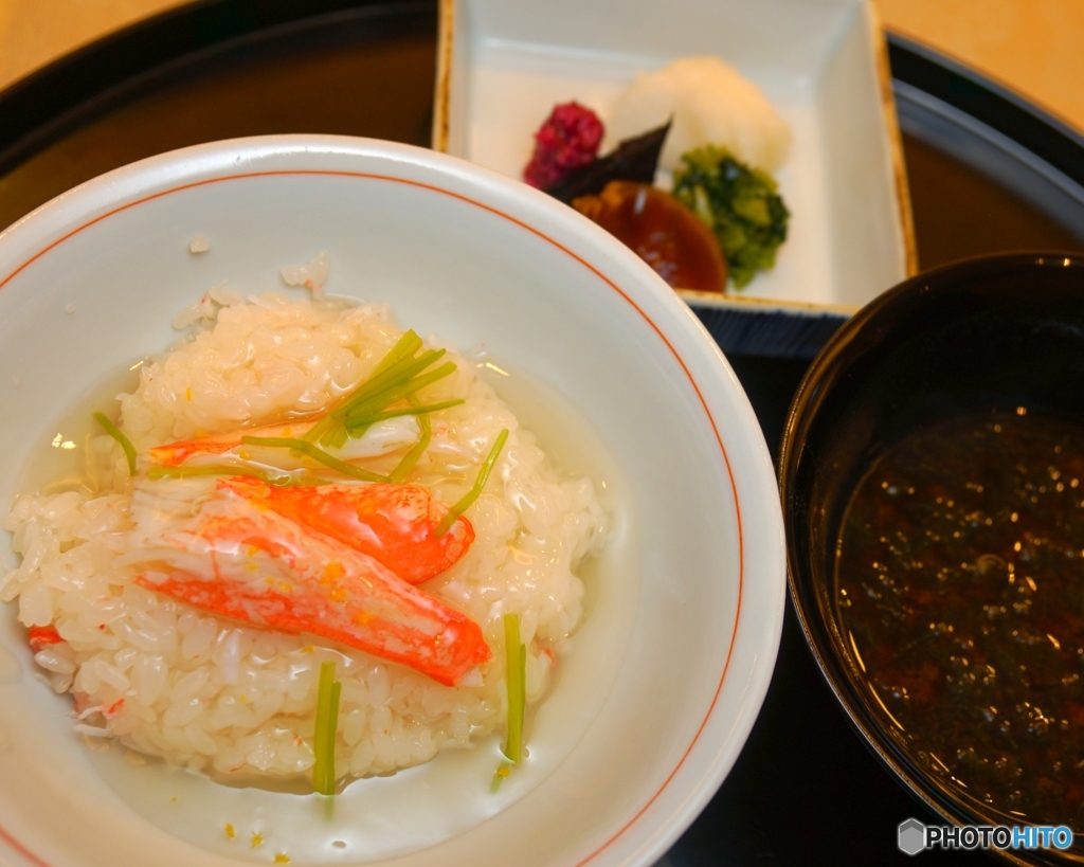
The estimated depth of the green pickled vegetable from the camera is 21.7 cm.
As far as I can tell, the dark seaweed piece is 21.2 cm from the camera.
Tip to tip, the green pickled vegetable measures about 2.7 cm.
